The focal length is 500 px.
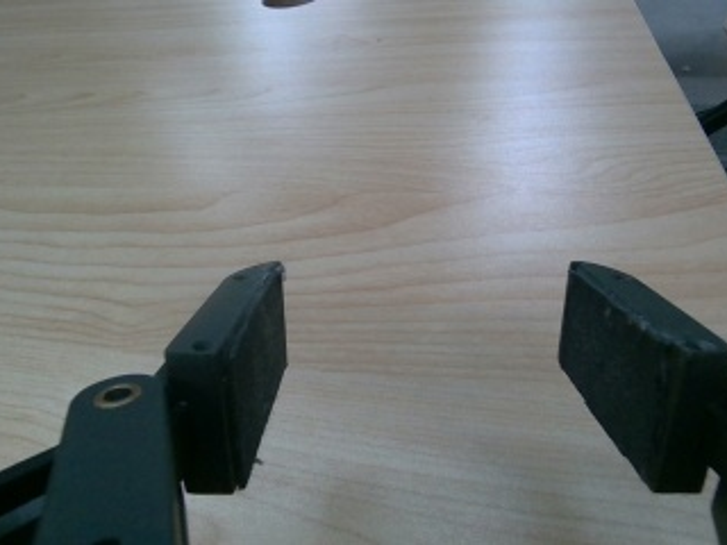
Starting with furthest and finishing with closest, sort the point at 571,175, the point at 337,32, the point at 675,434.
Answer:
the point at 337,32, the point at 571,175, the point at 675,434

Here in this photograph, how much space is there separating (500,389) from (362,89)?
0.19 meters

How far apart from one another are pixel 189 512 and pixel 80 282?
0.11 meters

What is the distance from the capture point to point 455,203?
19.3cm

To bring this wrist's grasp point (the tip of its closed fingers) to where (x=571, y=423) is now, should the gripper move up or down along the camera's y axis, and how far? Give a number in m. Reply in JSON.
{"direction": "down", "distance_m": 0.033}

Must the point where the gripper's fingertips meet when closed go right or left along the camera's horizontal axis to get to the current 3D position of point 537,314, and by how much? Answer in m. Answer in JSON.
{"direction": "right", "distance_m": 0.040}

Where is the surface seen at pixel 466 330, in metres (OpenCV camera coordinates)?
(0.032, 0.018, 0.151)

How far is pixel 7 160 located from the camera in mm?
266

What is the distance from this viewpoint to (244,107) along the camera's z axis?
274 millimetres

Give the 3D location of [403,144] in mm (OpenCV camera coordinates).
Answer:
(19, -59, 227)

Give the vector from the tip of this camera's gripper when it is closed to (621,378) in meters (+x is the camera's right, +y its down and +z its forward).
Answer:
(0.028, 0.011, -0.035)

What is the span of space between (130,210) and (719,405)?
219 millimetres

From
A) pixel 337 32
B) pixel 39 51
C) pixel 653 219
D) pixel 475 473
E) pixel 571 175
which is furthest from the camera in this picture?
pixel 39 51

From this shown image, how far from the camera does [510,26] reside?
1.007 feet

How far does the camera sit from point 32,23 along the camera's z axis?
0.43 m

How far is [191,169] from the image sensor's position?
0.774 ft

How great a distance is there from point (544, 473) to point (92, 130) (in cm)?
28.2

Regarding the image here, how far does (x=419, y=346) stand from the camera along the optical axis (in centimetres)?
14.9

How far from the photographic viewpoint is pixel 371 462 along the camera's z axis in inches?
4.99

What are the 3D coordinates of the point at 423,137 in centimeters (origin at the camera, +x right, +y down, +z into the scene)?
(2.8, -6.3, 22.9)

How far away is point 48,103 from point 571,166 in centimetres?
30.8

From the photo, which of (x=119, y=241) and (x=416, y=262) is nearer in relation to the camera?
(x=416, y=262)

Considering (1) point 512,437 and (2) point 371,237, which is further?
(2) point 371,237

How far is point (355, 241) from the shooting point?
0.18 metres

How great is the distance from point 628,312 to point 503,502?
6.3cm

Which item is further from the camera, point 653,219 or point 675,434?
point 653,219

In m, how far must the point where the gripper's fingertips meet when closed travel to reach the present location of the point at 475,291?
0.05
